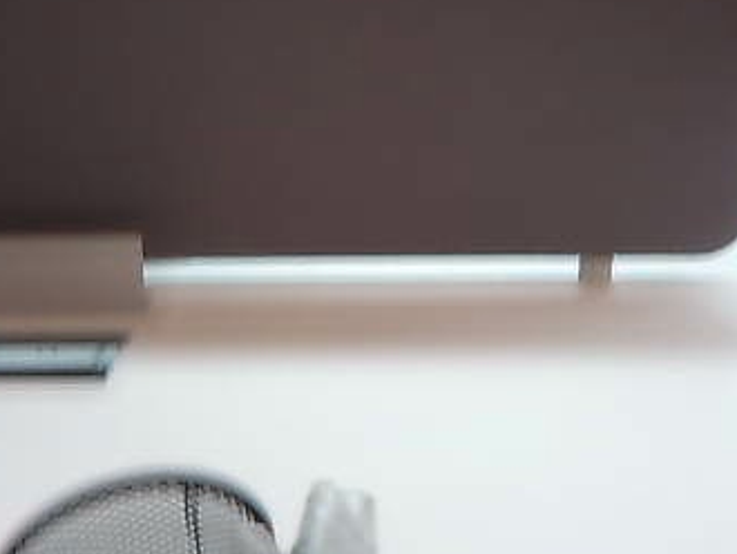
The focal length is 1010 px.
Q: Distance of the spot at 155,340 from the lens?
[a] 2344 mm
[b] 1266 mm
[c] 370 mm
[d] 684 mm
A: d
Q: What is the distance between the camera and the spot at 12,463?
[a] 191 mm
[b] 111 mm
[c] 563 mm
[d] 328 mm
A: c
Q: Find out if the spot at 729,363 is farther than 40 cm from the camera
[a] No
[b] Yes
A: b
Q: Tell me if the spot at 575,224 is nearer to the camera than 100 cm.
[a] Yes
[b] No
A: a
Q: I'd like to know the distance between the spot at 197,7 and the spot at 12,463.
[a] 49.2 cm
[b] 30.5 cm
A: b
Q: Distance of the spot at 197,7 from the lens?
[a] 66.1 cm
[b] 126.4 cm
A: a
